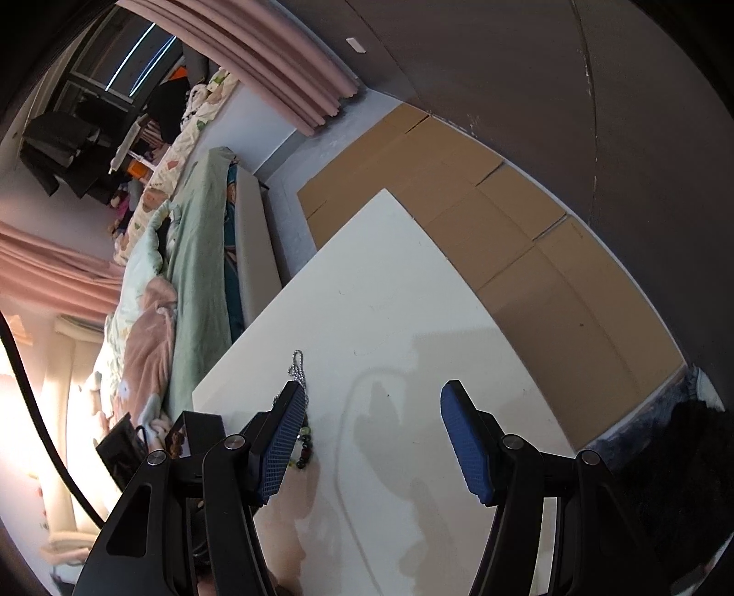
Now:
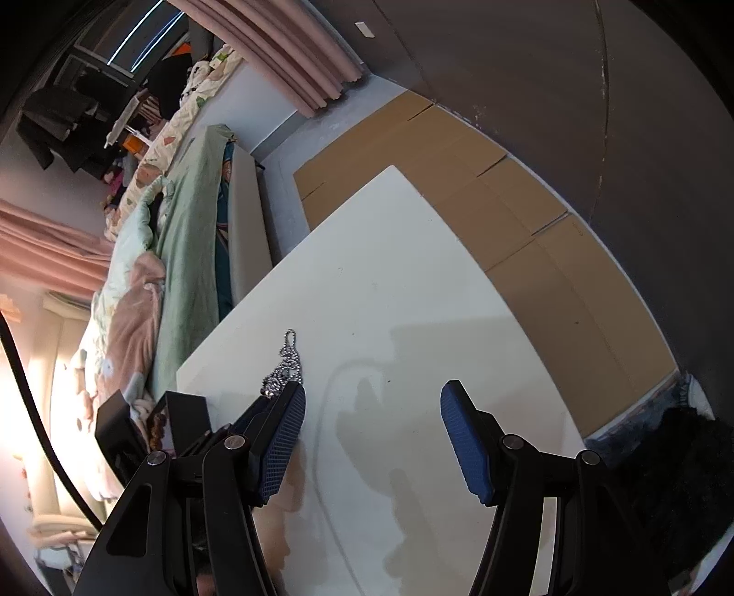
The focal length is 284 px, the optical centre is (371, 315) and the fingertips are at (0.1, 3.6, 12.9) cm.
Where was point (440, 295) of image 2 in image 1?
[433, 312]
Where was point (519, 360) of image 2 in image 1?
[509, 370]
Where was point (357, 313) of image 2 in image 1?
[358, 331]
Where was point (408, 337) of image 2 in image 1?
[406, 350]
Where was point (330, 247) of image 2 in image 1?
[332, 270]
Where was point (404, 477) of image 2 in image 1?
[424, 485]
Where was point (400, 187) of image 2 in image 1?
[392, 211]
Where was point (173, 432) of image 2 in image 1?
[191, 449]
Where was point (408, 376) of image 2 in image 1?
[409, 388]
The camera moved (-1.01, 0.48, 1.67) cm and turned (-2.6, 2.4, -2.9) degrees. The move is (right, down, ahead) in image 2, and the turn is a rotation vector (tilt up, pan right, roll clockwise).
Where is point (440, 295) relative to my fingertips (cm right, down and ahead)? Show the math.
Same point in image 1: (433, 312)
Lens distortion: small
Without the rotation = (433, 312) rotated by (2.6, -2.4, 2.9) degrees = (421, 302)
Shift in x = 421 − 440 = -19 px
Pixels from centre = 421 − 371 = 50 px
Depth = (focal length × move right − pixels from centre × move ahead) / shift = (284 × (-1.01) − 50 × 1.67) / (-19) = (-286.84 − 83.5) / (-19) = -370.34 / (-19) = 19.5 cm
Right of the camera = (x − centre x) × depth / focal length = (440 − 371) × 19.5 / 284 = 4.7 cm
Down from the camera = (y − centre y) × depth / focal length = (295 − 315) × 19.5 / 284 = -1.4 cm
From the fingertips = (right, down, depth) − fingertips = (4.7, -1.4, 19.5) − (0.1, 3.6, 12.9) = (4.6, -5.0, 6.6) cm
Would the fingertips close on that exact spot? no
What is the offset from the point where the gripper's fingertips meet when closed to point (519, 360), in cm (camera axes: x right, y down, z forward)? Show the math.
Same point in image 1: (509, 370)
Lens distortion: too large to triangulate
Depth ≈ 14.8 cm
Right of the camera ≈ 8.7 cm
Down from the camera ≈ 2.6 cm
From the fingertips = (right, down, depth) − fingertips = (8.7, 2.6, 14.8) − (0.1, 3.6, 12.9) = (8.6, -1.0, 1.9) cm
Would the fingertips close on that exact spot? no
